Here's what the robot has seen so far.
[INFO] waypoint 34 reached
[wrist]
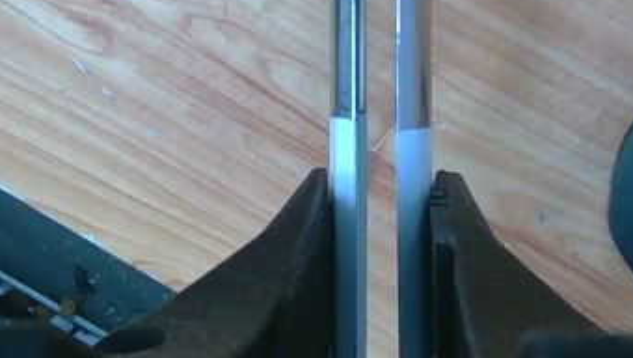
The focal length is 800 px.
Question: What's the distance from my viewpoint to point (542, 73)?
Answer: ~20.9 cm.

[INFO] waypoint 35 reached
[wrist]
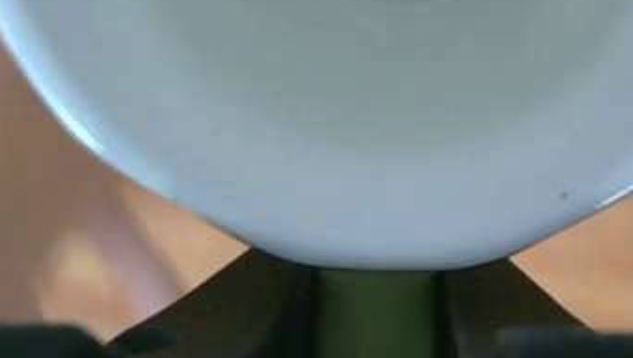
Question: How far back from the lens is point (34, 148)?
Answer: ~25.2 cm.

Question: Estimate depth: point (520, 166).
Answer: ~8.3 cm.

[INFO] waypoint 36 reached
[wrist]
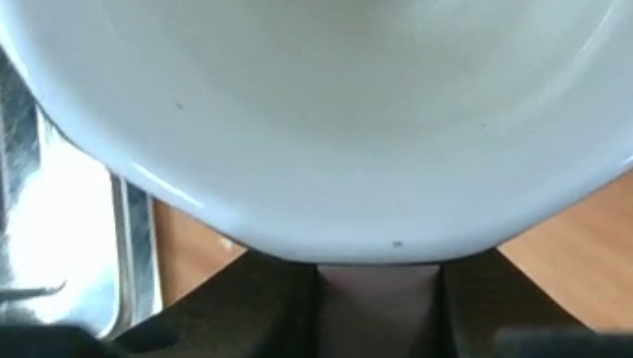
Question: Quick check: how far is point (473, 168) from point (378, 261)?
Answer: ~1.5 cm.

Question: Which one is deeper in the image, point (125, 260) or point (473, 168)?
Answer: Point (125, 260).

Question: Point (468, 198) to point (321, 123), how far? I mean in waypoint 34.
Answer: ~10.4 cm.

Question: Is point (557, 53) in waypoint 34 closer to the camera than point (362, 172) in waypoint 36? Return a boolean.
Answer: False

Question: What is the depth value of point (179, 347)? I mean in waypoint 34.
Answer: ~7.5 cm.

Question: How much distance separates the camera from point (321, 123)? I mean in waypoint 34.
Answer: ~22.6 cm.

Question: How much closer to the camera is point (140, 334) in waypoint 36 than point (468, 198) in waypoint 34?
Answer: 4.6 cm.

